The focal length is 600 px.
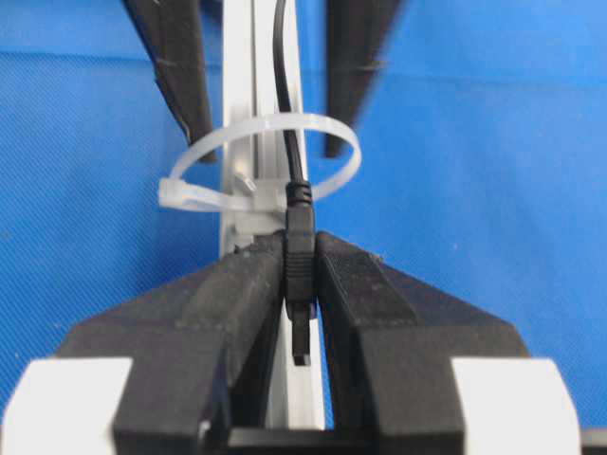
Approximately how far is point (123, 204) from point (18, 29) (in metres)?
0.104

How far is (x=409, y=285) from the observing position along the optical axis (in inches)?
3.82

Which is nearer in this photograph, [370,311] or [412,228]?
[370,311]

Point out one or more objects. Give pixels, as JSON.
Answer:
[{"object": "dark wire", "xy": [282, 85]}]

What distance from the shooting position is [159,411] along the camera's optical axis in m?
0.062

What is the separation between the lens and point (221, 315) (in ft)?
0.264

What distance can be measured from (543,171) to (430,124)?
51 millimetres

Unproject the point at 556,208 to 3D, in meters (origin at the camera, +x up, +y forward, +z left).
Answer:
(0.006, 0.245, -0.107)

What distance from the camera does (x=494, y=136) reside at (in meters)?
0.261

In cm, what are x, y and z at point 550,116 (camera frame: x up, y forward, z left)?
(4.9, 27.1, -11.6)

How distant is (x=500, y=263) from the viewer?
22.8 cm

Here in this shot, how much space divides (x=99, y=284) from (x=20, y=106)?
87mm

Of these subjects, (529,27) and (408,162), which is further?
(529,27)

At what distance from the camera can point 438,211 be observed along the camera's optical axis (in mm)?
237

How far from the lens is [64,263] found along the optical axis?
207 mm

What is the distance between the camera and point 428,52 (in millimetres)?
284
